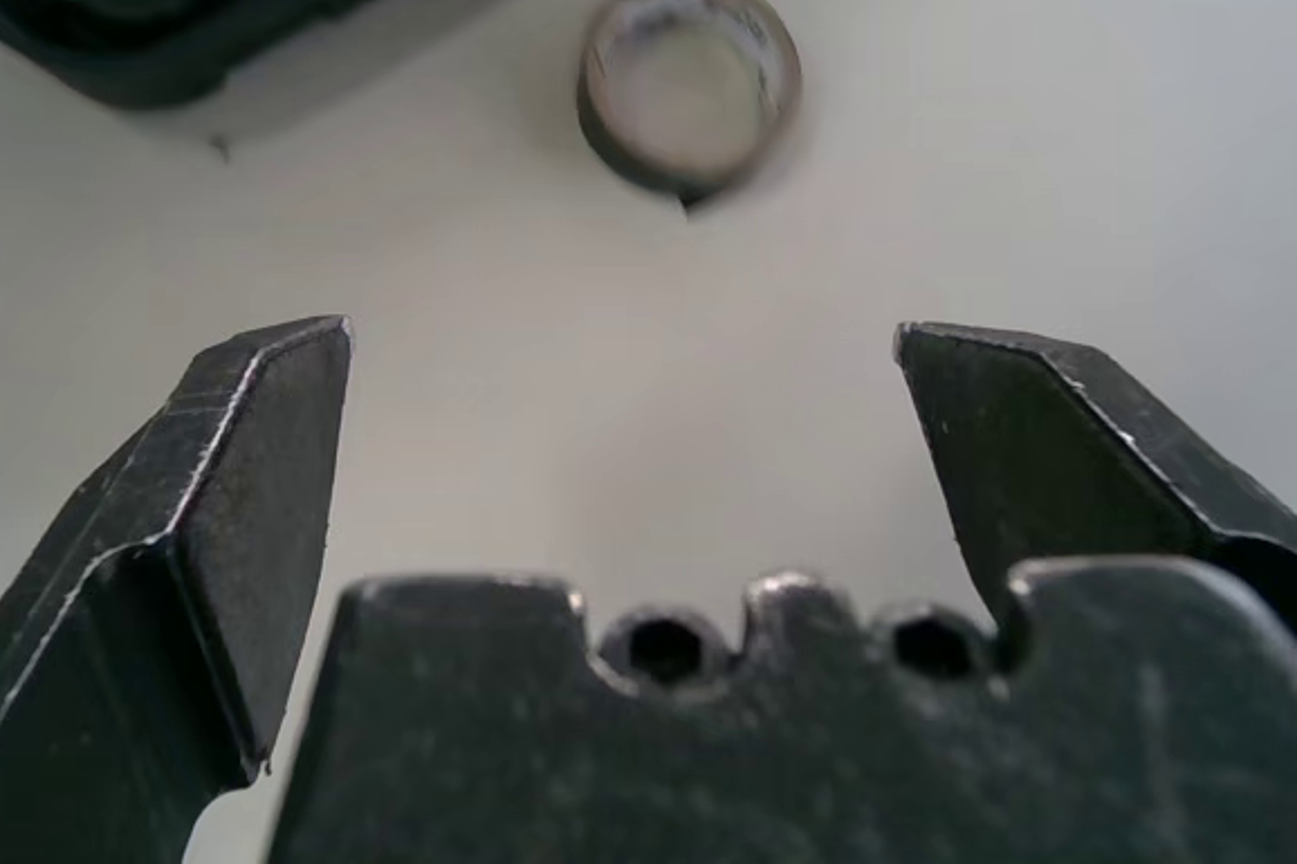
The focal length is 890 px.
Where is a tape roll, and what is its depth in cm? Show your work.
Location: (685, 1)
Edge pixels: (589, 34), (784, 131)
Span in pixels = √((784 − 589)² + (131 − 34)²) = 218 px
True span ≈ 5.2 cm
Distance = focal length × true span ÷ span in pixels = 890 × 5.2 ÷ 218 = 21.2 cm
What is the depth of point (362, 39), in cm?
21.2
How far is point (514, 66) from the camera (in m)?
0.215
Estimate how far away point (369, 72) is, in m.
0.210
